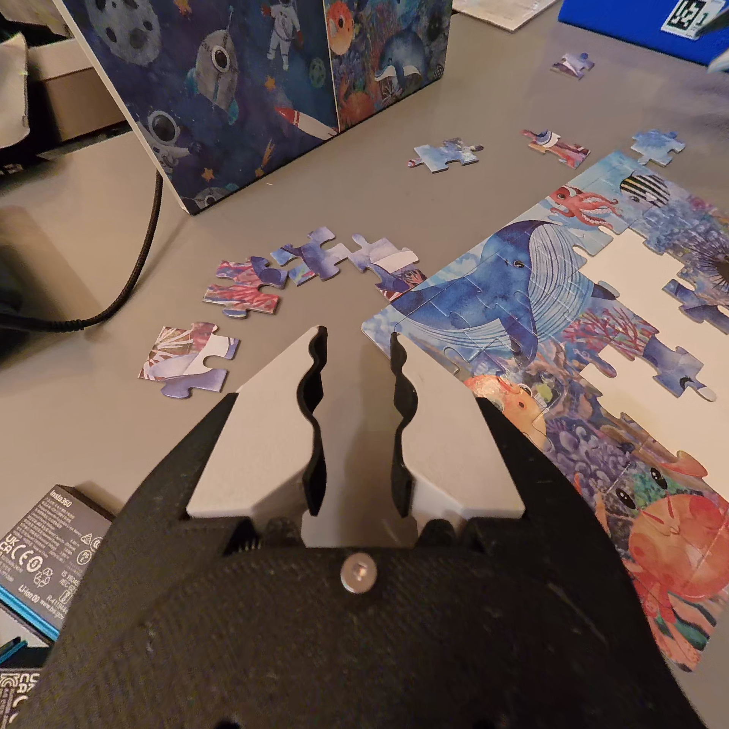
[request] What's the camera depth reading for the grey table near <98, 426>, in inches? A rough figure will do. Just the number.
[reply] 6
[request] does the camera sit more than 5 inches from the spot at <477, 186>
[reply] Yes.
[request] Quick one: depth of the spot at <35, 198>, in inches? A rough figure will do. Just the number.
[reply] 9
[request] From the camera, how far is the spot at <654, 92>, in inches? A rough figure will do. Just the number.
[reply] 13
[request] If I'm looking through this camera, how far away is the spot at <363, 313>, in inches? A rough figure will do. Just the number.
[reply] 8
